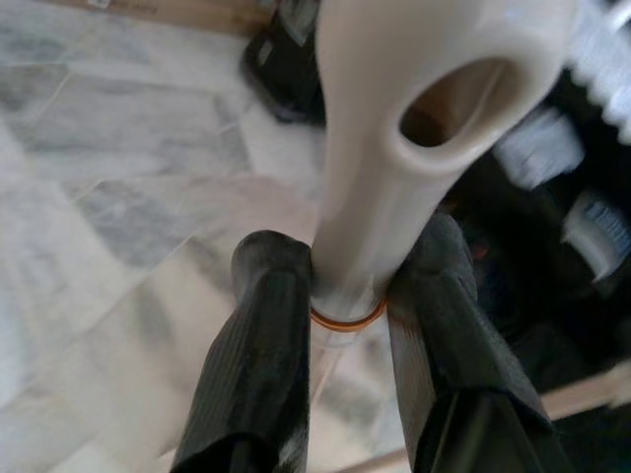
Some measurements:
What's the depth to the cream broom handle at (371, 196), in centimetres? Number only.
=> 6.9
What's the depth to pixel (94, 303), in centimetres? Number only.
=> 77.5
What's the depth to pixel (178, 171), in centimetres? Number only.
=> 100.3
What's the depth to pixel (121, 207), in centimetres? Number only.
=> 88.5
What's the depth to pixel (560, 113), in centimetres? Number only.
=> 106.9
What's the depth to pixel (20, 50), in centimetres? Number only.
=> 92.7
